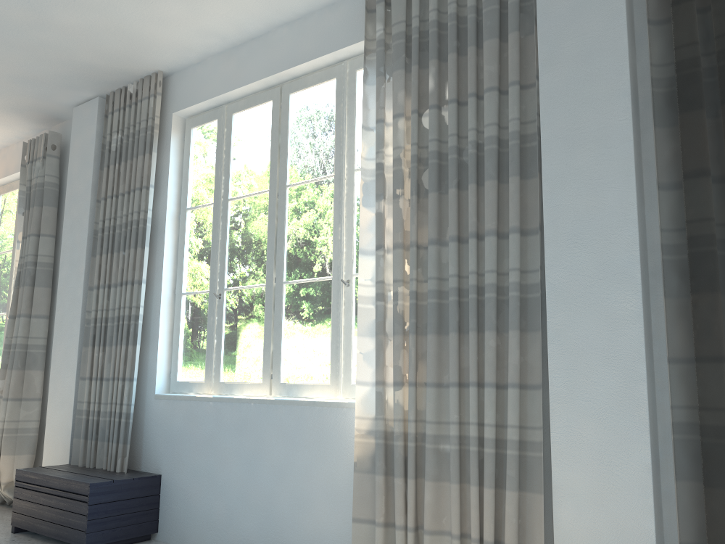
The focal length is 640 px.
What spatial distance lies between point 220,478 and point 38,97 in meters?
3.42

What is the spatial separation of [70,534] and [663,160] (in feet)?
12.4

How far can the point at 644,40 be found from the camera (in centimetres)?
268

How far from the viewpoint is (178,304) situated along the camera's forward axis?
14.7 feet

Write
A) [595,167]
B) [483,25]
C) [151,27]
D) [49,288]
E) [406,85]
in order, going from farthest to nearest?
1. [49,288]
2. [151,27]
3. [406,85]
4. [483,25]
5. [595,167]

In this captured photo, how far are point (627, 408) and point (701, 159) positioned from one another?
952 mm

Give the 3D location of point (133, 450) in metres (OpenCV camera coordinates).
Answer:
(-1.57, 1.22, 4.39)

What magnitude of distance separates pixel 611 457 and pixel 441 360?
85 cm

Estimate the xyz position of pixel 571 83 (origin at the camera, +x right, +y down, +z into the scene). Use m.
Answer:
(0.88, -0.79, 2.71)

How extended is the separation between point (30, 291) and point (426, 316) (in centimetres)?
366

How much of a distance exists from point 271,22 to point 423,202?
172cm

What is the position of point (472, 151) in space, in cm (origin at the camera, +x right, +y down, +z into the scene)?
(51, -56, 299)

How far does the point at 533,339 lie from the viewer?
2730 millimetres

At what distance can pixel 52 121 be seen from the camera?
5640 mm

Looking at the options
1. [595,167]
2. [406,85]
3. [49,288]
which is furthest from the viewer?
[49,288]

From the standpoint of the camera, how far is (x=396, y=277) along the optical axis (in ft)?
10.3

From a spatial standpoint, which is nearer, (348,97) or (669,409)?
(669,409)

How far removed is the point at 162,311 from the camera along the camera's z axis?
4.43 m

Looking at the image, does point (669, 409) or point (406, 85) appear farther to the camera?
point (406, 85)

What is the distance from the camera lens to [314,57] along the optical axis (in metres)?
3.85

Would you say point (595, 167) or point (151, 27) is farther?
point (151, 27)

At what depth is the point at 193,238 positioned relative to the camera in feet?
14.7

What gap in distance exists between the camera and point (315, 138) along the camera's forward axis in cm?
389
